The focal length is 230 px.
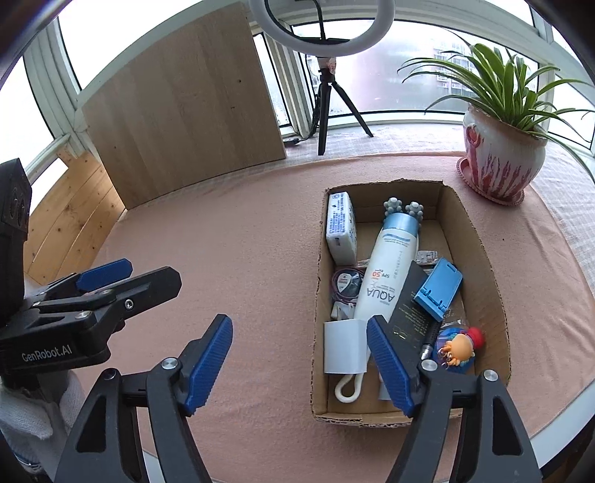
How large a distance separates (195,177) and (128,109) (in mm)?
288

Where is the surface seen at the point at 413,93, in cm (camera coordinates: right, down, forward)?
(31.8, -45.4, 45.0)

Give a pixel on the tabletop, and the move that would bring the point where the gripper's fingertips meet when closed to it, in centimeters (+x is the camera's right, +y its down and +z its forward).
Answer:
(242, 223), offset (-9.8, -9.5, 25.4)

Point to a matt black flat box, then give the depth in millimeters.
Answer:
(409, 308), 197 millimeters

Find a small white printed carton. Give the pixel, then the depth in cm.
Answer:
(340, 230), 23.3 cm

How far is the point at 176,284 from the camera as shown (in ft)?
0.403

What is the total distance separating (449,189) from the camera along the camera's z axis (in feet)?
0.775

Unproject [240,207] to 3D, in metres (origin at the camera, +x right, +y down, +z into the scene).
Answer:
(-0.108, -0.094, 0.412)

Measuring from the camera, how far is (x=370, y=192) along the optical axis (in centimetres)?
27.7

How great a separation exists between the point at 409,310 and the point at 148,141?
65.9 cm

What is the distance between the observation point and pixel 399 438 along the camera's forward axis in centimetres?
15.1

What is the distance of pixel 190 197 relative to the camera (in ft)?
1.632

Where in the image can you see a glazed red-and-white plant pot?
[502,160]

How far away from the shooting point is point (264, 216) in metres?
0.379

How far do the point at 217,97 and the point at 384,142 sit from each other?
0.389m

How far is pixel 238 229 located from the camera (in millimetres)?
374

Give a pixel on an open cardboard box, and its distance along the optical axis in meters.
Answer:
[480, 260], 0.181 meters

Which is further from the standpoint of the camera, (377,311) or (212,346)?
(377,311)

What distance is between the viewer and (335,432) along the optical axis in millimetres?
171

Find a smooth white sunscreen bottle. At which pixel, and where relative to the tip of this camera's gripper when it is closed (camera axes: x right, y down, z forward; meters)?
(387, 275), offset (0.085, -0.019, 0.082)

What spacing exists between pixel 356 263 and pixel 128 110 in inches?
25.61

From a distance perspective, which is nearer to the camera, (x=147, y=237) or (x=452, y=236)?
(x=452, y=236)

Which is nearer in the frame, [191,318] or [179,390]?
[179,390]
